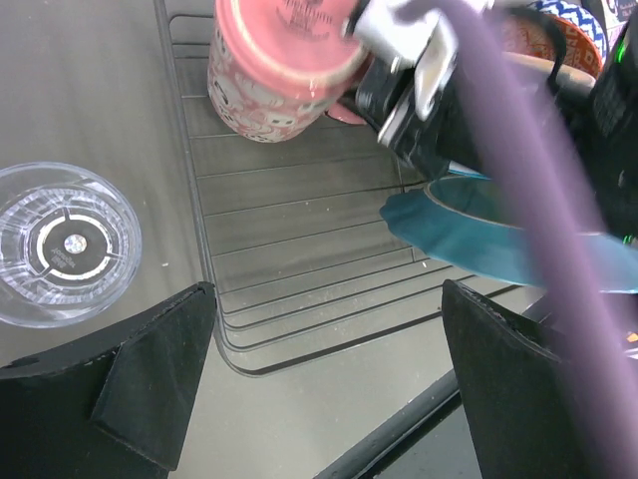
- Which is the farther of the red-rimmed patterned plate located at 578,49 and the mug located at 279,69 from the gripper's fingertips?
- the red-rimmed patterned plate
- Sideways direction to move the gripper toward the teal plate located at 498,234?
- right
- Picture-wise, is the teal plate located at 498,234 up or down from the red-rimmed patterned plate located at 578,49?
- down
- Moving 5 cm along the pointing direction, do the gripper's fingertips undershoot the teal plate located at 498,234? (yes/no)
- yes
